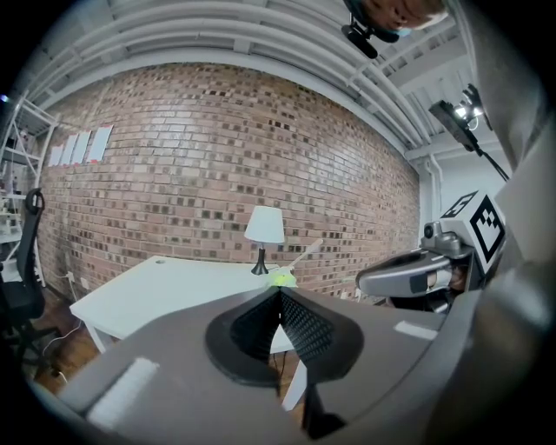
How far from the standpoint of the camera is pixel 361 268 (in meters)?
1.199

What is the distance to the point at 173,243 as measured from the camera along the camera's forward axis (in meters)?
0.669

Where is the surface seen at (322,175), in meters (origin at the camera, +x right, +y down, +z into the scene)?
(0.363, -0.375, 0.992)

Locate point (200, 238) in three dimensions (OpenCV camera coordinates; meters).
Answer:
(-0.469, 0.103, 0.724)

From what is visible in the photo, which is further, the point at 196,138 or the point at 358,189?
the point at 358,189

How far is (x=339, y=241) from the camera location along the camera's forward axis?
1.068 m

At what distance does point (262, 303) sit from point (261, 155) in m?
0.906

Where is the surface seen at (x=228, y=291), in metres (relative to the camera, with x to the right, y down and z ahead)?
(-0.193, 0.274, 0.457)

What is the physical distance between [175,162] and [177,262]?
1.965ft

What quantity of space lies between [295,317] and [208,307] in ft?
0.192

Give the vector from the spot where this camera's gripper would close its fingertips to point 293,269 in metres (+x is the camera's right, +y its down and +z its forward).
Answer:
(0.107, 0.306, 0.824)

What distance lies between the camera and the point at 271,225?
61.7cm

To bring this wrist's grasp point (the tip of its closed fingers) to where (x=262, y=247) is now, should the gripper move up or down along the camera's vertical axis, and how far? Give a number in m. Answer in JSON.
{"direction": "down", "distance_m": 0.086}

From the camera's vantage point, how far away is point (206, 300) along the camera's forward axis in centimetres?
37.6

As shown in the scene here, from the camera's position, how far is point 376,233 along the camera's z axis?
126.5 centimetres

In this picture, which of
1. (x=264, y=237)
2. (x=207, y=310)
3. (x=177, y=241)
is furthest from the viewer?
(x=177, y=241)

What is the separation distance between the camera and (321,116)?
0.986 metres

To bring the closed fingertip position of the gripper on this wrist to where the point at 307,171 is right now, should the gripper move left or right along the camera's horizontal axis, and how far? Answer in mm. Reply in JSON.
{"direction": "right", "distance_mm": 222}

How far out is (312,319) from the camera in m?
0.064

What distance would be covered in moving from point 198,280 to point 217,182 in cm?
55.6

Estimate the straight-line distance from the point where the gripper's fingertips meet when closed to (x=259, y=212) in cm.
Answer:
53.7

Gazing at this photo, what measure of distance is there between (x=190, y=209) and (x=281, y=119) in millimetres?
914

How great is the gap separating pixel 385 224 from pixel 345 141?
1078 millimetres

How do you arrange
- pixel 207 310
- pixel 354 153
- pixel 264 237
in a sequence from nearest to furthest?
pixel 207 310
pixel 264 237
pixel 354 153

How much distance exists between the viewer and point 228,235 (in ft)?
2.563

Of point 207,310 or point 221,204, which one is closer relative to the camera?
point 207,310

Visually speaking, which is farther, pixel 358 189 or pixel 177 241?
pixel 358 189
